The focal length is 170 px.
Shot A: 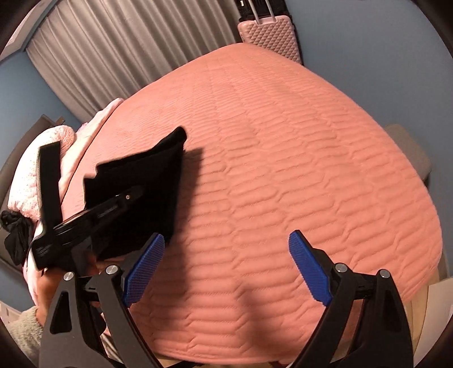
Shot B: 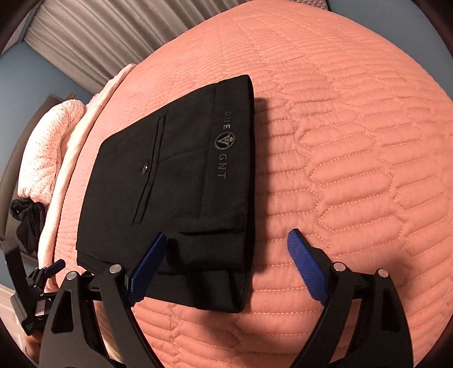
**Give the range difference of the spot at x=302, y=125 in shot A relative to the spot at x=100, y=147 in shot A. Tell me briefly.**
-39.5 centimetres, approximately.

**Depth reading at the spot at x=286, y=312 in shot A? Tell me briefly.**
Looks like 14.9 centimetres.

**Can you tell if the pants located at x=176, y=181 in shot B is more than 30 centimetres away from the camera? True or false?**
false

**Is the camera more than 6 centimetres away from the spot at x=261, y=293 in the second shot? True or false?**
true

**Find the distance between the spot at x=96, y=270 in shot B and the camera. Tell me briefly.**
16.5 centimetres from the camera.

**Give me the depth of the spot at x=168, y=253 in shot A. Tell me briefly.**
Looks like 24.2 centimetres.

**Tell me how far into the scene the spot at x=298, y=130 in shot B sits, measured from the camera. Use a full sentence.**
The camera is 17.3 centimetres from the spot at x=298, y=130 in shot B.

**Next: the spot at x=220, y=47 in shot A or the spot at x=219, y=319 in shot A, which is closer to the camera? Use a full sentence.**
The spot at x=219, y=319 in shot A is nearer the lens.

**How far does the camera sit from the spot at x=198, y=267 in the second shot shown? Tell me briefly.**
It's roughly 12.8 centimetres from the lens.

